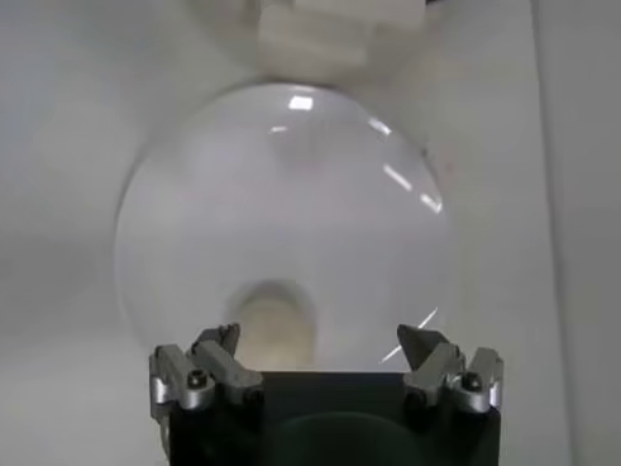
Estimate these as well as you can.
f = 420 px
(1) I want to know how far the bun near <277, 321> is from the camera.
Solution: Judging by eye, the bun near <277, 321> is 0.369 m from the camera.
(2) depth of point <416, 223>
Solution: Judging by eye, point <416, 223> is 0.426 m from the camera.
(3) Is point <72, 267> more remote from the camera than point <277, 79>?
Solution: no
(4) Which has more distance from the camera: point <550, 265> or point <399, 25>?
Solution: Of point <399, 25> and point <550, 265>, the camera is farther from point <550, 265>.
(5) What distance is point <415, 312> from the camera at?
Solution: From the lens, point <415, 312> is about 0.419 m away.
(6) I want to know how far point <349, 242> is from the camera.
Solution: Measured from the camera, point <349, 242> is 0.416 m away.
